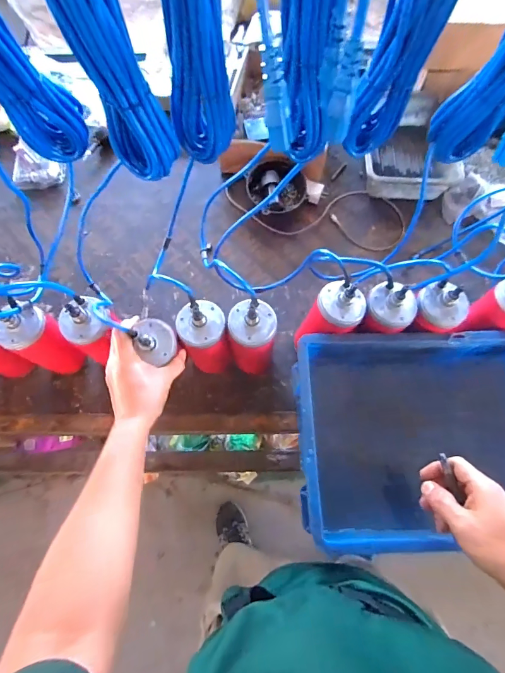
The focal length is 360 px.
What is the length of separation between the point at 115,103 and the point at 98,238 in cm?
50.5

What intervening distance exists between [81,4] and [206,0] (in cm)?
9.5

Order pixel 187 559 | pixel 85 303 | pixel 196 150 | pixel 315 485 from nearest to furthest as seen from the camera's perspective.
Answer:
pixel 196 150 < pixel 315 485 < pixel 85 303 < pixel 187 559

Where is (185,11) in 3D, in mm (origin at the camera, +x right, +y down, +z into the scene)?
(-54, -264, 297)

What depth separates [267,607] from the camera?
0.41 metres

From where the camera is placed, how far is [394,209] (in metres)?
0.81

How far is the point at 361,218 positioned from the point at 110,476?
70.1 cm

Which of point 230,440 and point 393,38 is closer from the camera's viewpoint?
point 393,38

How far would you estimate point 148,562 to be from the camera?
120.8cm

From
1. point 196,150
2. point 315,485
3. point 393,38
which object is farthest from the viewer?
point 315,485

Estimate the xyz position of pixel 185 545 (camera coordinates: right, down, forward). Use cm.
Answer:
(-23.3, 72.5, 126.3)

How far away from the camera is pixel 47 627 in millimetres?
331

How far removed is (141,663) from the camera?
90.9 centimetres

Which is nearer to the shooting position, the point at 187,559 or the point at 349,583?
the point at 349,583

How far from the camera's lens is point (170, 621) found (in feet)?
3.89

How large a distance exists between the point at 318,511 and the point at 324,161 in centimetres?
68.9

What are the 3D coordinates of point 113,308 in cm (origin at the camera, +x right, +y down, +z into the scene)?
(-27.9, -5.7, 73.4)

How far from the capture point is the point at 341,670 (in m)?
0.30

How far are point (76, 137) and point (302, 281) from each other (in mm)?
459

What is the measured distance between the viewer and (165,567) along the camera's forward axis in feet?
4.02

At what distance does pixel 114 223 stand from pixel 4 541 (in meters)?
1.51

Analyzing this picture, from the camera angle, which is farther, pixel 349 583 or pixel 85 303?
pixel 85 303

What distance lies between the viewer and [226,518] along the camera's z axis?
126.0 cm
